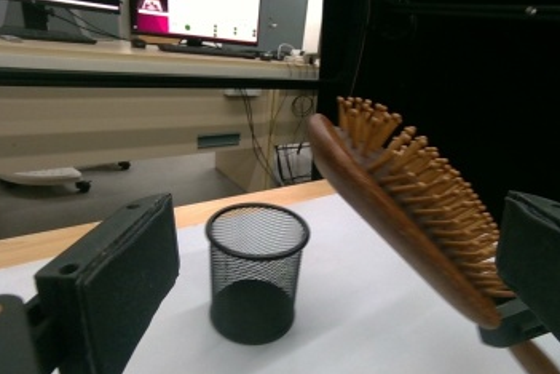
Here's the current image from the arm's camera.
The distance from the cup located at (257, 232) to the wooden hairbrush located at (401, 184) is 21.8 cm.
Tip to tip, the cup measures about 12.7 cm.
The range from the camera to the cup is 33.6 cm.
The width across the cup works out to 7.4 cm.
Relative to the camera, the wooden hairbrush sits at a depth of 13.9 cm.
